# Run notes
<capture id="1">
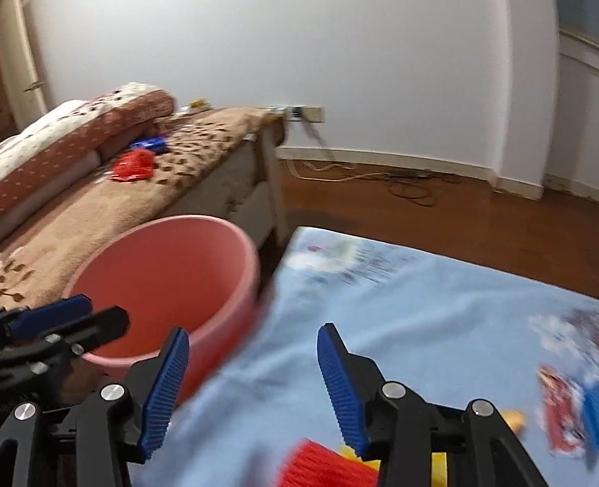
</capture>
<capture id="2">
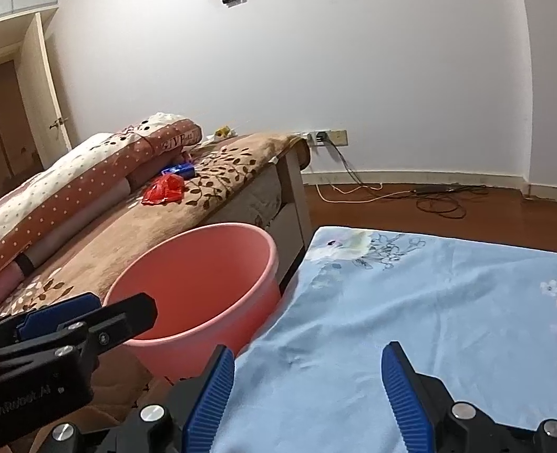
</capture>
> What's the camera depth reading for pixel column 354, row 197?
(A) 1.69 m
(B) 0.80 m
A
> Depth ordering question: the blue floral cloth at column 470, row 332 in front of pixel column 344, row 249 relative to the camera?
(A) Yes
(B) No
A
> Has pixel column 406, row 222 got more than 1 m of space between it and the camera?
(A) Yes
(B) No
A
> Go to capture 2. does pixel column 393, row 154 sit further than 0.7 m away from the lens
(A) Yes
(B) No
A
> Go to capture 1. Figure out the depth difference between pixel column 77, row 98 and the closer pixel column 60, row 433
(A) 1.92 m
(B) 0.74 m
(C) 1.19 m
A
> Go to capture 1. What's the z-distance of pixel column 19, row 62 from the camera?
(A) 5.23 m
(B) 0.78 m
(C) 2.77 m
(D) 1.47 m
D
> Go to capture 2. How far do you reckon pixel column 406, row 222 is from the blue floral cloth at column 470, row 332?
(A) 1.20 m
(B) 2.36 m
A
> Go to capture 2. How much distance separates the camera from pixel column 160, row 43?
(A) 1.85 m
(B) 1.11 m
A
